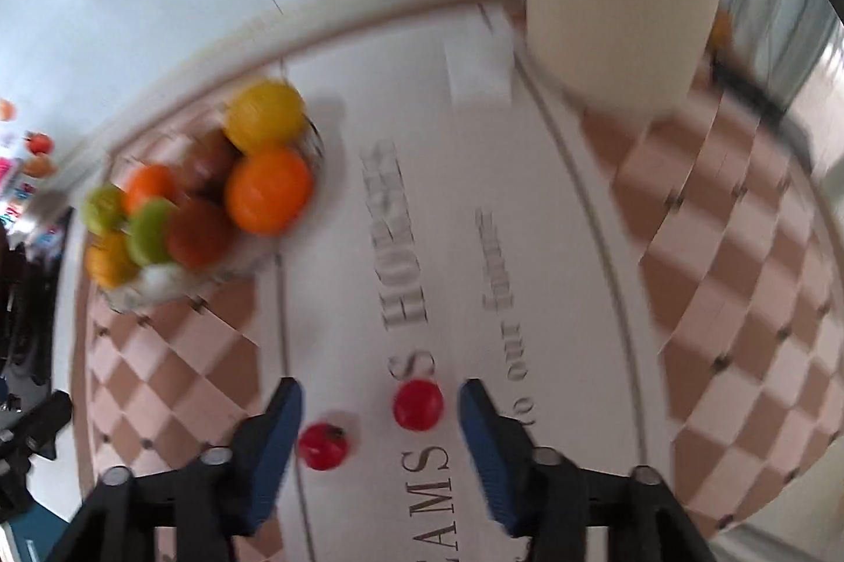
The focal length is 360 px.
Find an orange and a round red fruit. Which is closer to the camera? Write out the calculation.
Orange: pixel (270, 186), depth: about 21.5 cm
Round red fruit: pixel (419, 399), depth: about 19.3 cm
Depths: 19.3 < 21.5
Answer: round red fruit
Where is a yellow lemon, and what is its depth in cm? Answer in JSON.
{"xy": [266, 115], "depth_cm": 21.7}
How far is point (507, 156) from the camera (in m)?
0.234
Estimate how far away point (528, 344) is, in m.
0.201
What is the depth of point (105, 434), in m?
0.285
